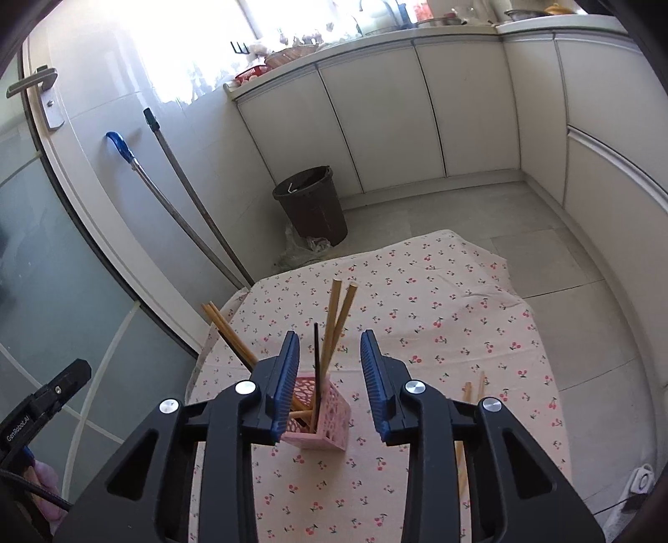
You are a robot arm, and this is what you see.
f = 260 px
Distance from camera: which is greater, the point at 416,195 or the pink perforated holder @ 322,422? the point at 416,195
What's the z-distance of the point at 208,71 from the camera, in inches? about 29.2 inches
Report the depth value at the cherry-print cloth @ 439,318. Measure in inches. about 14.2 inches
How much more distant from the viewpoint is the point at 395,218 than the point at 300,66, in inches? about 12.4 inches
